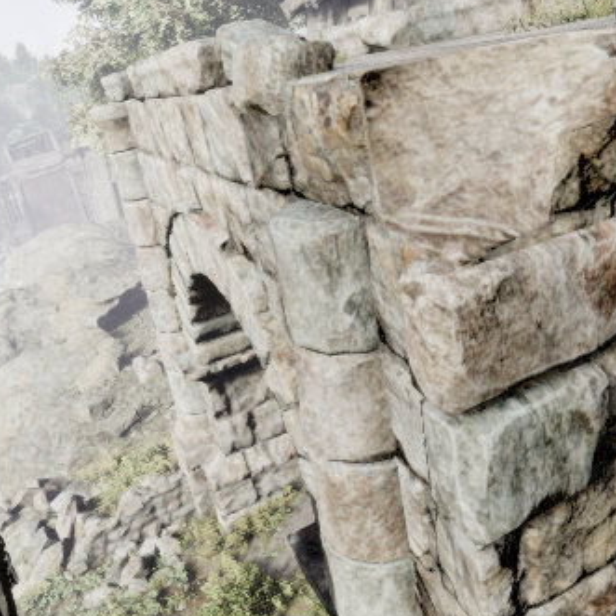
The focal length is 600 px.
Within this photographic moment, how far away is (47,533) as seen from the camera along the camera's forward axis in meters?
10.2

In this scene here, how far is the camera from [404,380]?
2707 mm

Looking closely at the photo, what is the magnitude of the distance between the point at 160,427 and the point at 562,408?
1086 centimetres

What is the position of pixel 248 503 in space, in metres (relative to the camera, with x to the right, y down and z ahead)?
(-0.89, 2.85, 8.72)

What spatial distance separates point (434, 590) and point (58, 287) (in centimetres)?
2205

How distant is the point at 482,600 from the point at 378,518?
2.07 feet

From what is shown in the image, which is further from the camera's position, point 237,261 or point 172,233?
point 172,233

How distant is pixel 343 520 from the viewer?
10.6 ft

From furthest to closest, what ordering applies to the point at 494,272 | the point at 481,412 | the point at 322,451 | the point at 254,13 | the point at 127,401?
the point at 254,13, the point at 127,401, the point at 322,451, the point at 481,412, the point at 494,272

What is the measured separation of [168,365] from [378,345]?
6.30 metres

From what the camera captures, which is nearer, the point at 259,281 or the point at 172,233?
the point at 259,281

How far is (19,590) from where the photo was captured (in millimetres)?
9732

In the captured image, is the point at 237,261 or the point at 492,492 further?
the point at 237,261

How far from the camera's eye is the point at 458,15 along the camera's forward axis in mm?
4803

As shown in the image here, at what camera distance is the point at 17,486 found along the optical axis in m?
11.9

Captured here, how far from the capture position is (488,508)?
7.76 feet

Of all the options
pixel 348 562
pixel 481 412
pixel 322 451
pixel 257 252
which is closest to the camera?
pixel 481 412

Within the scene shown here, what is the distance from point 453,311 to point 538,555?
1.43m

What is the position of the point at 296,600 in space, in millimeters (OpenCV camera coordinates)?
(-153, 3471, 7156)

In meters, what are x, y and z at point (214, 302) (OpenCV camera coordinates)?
(-1.17, -0.08, 7.35)

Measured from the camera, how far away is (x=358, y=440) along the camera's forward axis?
3.00 metres

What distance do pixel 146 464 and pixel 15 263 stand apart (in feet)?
85.8

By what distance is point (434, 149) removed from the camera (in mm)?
2339
